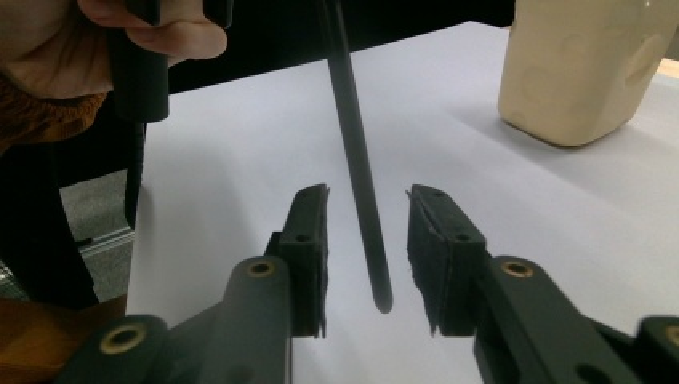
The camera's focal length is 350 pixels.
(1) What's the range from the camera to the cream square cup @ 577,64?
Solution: 22.7 cm or so.
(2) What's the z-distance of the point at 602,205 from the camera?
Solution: It's 21.8 cm away.
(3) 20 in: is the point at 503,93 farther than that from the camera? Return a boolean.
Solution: False
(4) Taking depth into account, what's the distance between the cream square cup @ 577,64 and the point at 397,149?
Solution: Close to 13.6 cm.
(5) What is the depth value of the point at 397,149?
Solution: The point at 397,149 sits about 29.5 cm away.
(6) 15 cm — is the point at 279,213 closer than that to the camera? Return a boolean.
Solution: False
